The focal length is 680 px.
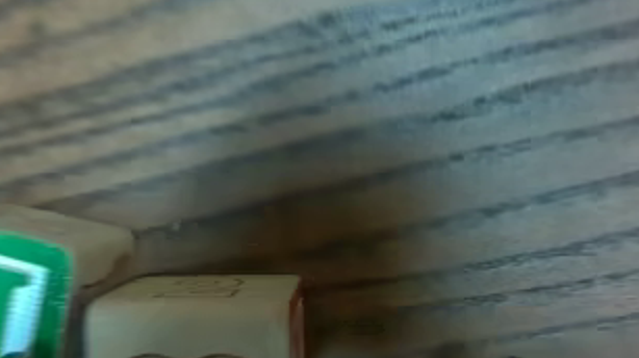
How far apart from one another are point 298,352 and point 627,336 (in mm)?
59

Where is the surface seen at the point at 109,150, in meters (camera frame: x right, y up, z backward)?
(-0.041, 0.005, -0.129)

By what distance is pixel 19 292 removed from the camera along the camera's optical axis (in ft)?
0.322

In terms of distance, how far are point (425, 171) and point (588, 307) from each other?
0.121 ft

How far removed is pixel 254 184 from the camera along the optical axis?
0.127m

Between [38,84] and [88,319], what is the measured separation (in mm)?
55

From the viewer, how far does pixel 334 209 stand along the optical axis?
127mm

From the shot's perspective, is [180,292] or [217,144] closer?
[180,292]

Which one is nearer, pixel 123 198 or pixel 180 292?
pixel 180 292

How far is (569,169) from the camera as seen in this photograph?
125 millimetres

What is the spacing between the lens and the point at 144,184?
0.420ft

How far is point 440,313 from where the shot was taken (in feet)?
0.413

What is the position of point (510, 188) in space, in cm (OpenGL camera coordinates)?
(3.4, -0.2, -12.5)

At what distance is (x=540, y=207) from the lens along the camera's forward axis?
0.125 meters

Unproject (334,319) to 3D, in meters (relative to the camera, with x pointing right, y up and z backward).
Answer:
(0.002, -0.026, -0.127)

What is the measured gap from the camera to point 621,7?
0.124 metres

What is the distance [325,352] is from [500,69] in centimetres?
6.1

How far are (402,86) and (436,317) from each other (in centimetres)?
4.2

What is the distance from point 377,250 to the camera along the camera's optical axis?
0.126 m
